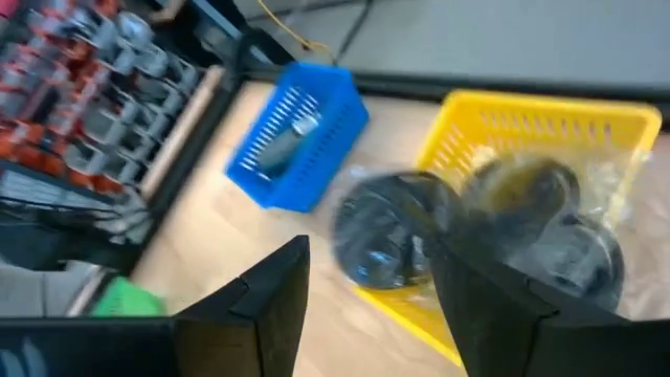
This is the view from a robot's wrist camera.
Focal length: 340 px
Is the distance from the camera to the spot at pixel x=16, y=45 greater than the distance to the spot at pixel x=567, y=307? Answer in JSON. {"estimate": true}
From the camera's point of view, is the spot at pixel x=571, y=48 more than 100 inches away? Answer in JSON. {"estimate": false}
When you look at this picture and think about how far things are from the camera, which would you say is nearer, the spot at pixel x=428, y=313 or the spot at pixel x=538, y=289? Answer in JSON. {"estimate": "spot at pixel x=538, y=289"}
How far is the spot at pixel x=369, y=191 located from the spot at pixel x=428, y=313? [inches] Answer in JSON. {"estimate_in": 3.2}
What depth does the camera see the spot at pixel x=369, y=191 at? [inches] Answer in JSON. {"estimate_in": 8.0}
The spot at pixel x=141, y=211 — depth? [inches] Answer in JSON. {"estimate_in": 22.6}
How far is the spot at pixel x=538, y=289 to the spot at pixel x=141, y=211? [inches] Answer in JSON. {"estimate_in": 24.7}
